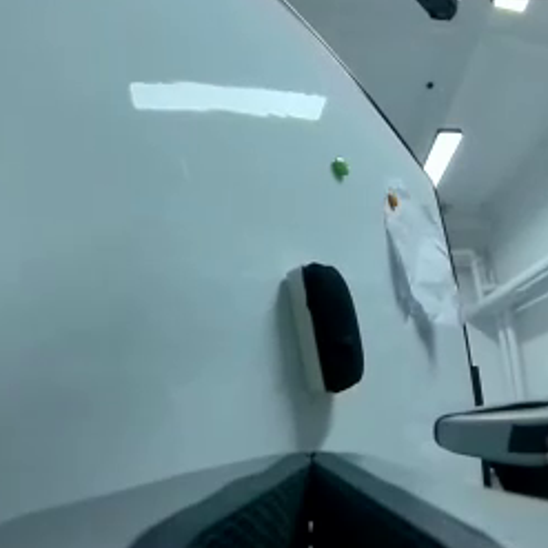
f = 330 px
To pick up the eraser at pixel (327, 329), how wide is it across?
Approximately 0.055 meters.
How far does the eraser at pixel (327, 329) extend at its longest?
0.115 meters.
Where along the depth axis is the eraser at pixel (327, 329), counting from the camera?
Around 0.282 meters.
